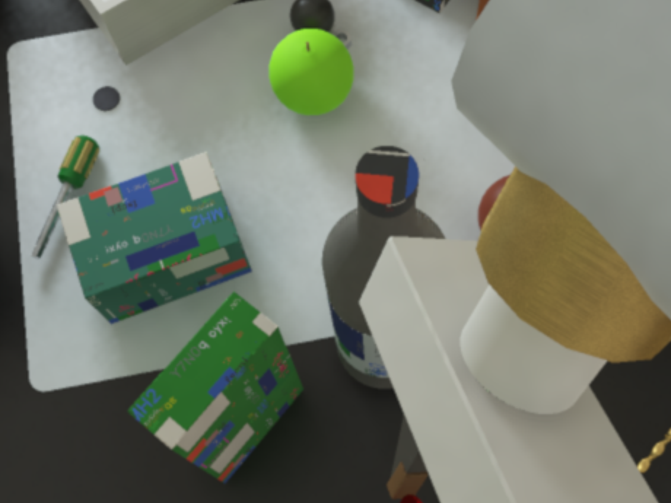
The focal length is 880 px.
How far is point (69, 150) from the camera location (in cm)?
74.4

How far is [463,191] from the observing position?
73.5 centimetres

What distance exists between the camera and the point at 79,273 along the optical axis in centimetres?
65.2

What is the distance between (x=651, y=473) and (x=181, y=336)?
1.233 feet

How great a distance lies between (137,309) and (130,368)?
1.82 inches

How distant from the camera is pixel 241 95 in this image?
2.553ft

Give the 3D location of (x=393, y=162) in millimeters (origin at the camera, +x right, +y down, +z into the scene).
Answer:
(27, -42, 413)

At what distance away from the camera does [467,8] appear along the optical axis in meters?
0.80

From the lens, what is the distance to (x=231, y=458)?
2.052 ft

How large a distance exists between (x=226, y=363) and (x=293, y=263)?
220 mm

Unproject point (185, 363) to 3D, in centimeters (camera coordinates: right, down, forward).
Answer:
(-8.6, 6.5, 51.0)

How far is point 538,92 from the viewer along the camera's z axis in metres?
0.23

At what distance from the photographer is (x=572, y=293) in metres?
0.25

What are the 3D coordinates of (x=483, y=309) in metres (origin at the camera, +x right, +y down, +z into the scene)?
(0.050, 0.020, 0.298)

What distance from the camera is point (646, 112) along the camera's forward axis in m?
0.21
